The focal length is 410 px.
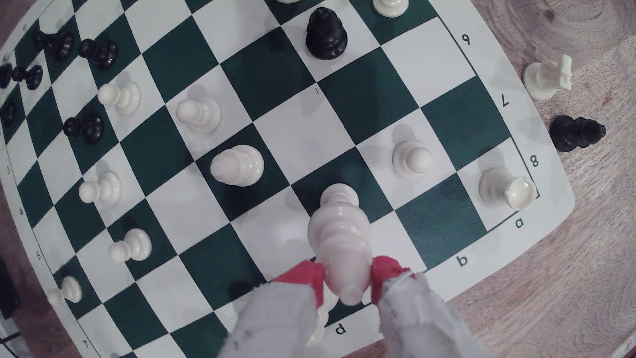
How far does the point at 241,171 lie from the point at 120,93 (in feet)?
0.284

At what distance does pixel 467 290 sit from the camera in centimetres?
20.1

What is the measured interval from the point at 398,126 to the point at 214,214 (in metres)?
0.102

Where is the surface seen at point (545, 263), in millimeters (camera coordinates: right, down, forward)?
(119, 43, 199)

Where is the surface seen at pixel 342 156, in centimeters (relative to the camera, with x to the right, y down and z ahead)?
(0.4, -1.5, 19.7)

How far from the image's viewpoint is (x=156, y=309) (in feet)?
0.679

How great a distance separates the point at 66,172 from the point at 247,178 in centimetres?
12.8

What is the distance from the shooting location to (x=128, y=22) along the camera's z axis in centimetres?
19.4

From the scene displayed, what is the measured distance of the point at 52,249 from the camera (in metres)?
0.207

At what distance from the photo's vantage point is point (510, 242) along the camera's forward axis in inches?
7.76

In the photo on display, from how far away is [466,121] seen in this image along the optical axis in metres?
0.194

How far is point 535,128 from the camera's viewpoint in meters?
0.192

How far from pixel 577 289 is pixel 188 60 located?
260 mm

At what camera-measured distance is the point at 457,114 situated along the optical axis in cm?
19.4

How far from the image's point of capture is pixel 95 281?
20.7 cm

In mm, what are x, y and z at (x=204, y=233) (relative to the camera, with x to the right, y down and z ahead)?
(-67, 24, 202)

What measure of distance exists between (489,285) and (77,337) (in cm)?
27.0

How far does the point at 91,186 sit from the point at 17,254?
0.131 meters
